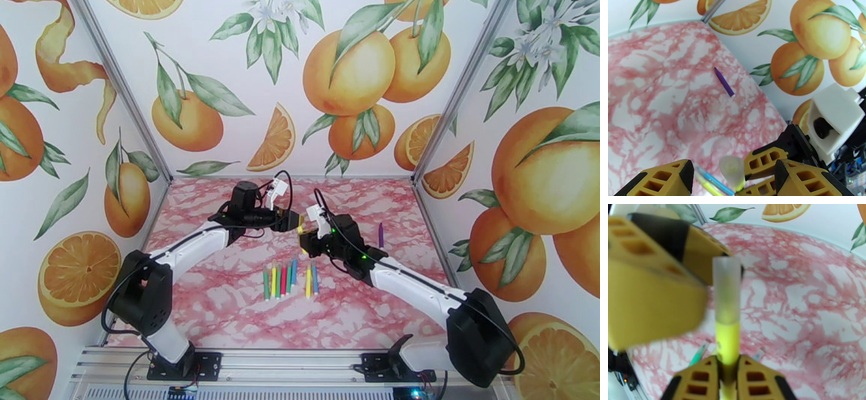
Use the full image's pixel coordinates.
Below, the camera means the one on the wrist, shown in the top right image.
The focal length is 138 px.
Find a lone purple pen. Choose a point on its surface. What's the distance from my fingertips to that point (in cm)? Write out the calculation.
Where the fingertips would meet: pixel (737, 166), depth ≈ 9.0 cm
Lone purple pen: pixel (724, 82), depth ≈ 45.5 cm
Ahead = object depth − fingertip depth = 45.5 − 9.0 = 36.5 cm
Right of the fingertips ≈ -3.5 cm
Down from the fingertips ≈ -10.7 cm
Distance = √(ahead² + right² + down²) = √(36.5² + (-3.5)² + (-10.7)²) = 38.2 cm
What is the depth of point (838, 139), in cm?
6.7
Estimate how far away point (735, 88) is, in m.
0.500
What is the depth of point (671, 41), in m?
0.387
